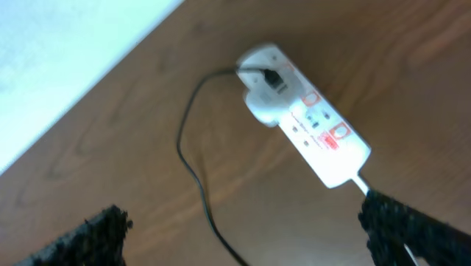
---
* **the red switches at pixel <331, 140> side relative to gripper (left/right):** Right
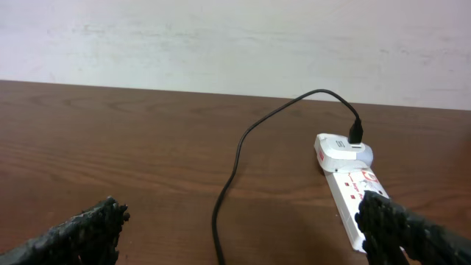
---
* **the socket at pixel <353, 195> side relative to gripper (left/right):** Right
